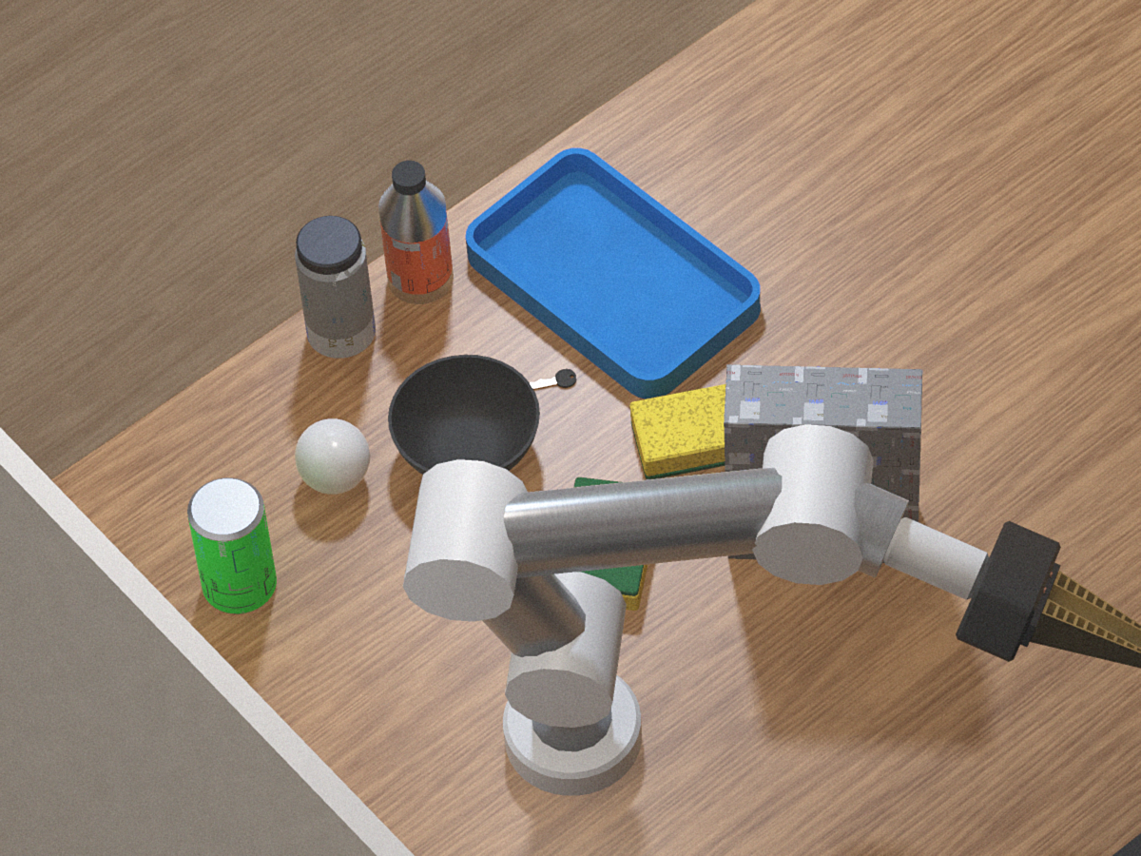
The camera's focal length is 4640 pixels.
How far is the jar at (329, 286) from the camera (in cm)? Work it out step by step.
Real span ≈ 6.2 cm
Edge pixels: (300, 291), (369, 281)
Apparent span = √((369 − 300)² + (291 − 281)²) = 70 px
Depth = focal length × real span / apparent span = 4640 × 6.2 / 70 = 411.0 cm
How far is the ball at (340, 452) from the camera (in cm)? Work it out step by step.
Real span ≈ 6.5 cm
Edge pixels: (299, 473), (365, 440)
Apparent span = √((365 − 299)² + (473 − 440)²) = 74 px
Depth = focal length × real span / apparent span = 4640 × 6.5 / 74 = 407.6 cm
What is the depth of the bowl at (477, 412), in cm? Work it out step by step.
Real span ≈ 13.5 cm
Edge pixels: (388, 417), (540, 410)
Apparent span = √((540 − 388)² + (417 − 410)²) = 152 px
Depth = focal length × real span / apparent span = 4640 × 13.5 / 152 = 412.1 cm
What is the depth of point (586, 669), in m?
3.794
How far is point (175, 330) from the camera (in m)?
5.416
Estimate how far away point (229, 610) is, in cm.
404.6
